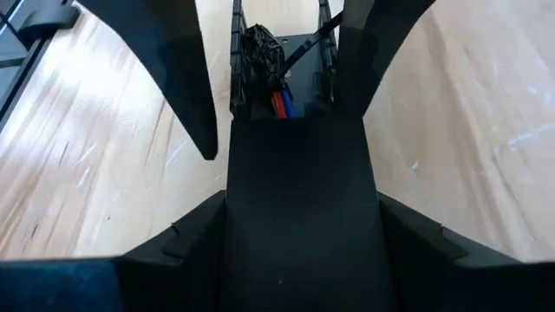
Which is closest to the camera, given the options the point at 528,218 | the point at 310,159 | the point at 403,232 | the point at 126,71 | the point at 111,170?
the point at 403,232

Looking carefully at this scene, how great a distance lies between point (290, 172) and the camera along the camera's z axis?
0.093 m

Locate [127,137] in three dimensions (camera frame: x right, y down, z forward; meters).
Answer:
(-0.098, -0.012, 0.184)

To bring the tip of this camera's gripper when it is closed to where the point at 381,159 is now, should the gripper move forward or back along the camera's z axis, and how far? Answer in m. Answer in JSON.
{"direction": "forward", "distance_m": 0.036}

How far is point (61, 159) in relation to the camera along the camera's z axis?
185 millimetres

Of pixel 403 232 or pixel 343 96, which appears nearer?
pixel 403 232

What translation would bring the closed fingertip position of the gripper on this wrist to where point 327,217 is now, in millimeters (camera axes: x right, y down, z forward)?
(5, 0, -24)

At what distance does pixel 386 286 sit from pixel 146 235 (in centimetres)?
12.2

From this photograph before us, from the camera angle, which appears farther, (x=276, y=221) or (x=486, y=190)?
(x=486, y=190)

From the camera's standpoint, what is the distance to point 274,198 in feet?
0.292

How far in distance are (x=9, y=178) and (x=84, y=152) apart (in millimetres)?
52

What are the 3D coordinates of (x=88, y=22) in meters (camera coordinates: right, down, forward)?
(-0.179, -0.127, 0.263)

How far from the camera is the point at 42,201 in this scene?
170mm

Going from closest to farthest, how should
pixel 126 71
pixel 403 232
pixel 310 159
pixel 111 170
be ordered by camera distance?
pixel 403 232 → pixel 310 159 → pixel 111 170 → pixel 126 71

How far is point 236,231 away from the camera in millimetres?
85

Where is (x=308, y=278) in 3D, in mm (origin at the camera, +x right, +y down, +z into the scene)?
(9, 34, 78)

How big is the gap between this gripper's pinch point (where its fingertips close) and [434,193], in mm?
69

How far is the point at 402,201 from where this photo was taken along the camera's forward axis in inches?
5.25

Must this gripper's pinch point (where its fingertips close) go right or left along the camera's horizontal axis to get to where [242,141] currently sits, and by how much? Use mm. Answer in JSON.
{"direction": "left", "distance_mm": 23}

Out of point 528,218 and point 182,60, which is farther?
point 528,218

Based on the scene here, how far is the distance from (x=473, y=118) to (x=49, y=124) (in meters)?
0.277

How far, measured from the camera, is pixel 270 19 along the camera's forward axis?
0.712 ft

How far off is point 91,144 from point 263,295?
0.169 m

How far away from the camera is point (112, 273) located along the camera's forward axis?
0.113 ft

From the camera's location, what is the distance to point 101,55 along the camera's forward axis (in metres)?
0.233

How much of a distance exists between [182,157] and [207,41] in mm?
104

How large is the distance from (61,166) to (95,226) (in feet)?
0.190
